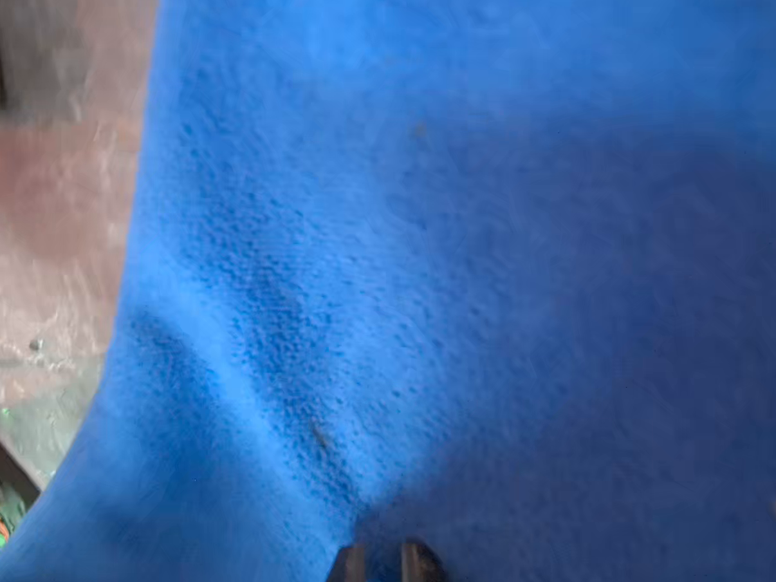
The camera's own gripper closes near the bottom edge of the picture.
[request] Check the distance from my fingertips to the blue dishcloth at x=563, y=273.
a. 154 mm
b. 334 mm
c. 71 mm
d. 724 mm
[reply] c
